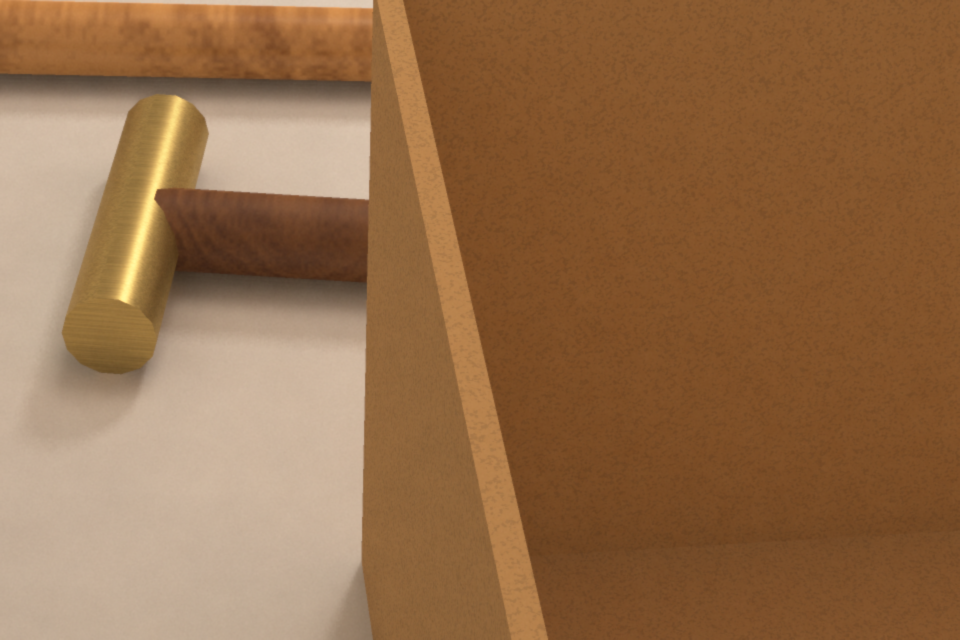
Would you say the point at column 783, row 169 sits under 130cm away from the camera? yes
Would you say the point at column 694, row 299 sits under 100cm away from the camera? yes
Would you say the point at column 174, row 170 sits under 150cm away from the camera? yes
Would you say the point at column 580, row 383 sits under 30cm away from the camera? no
Would you say the point at column 610, row 571 sits under 40cm away from the camera? no
Would you say the point at column 383, row 199 sits under 25cm away from the camera? no
